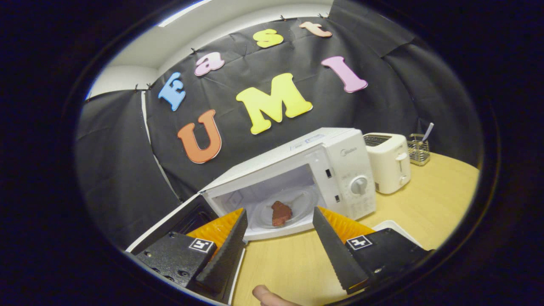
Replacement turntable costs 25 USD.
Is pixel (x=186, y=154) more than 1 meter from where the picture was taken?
no
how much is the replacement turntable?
The replacement turntable costs 25 USD.
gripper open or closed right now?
It's open
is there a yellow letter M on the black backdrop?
Yes, there is
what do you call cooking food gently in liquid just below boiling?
Simmering
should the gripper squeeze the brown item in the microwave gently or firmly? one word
Gently
